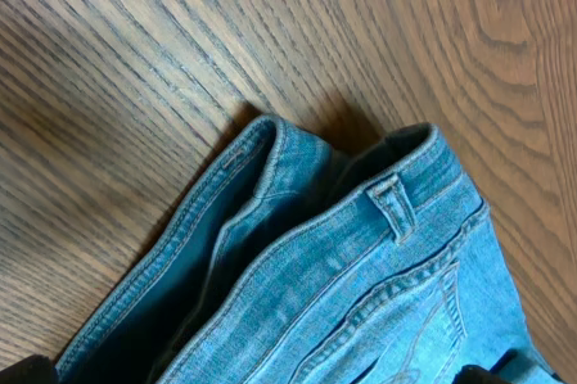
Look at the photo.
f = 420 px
If you stuck a marker halfway between the back pocket at [404, 321] and the denim at [275, 344], which side of the marker would the back pocket at [404, 321] be on, left or right?
Answer: Right
If the denim at [275, 344] should be pushed toward the back pocket at [404, 321], do the fingers go on its left or right side in the camera image?
Answer: Left
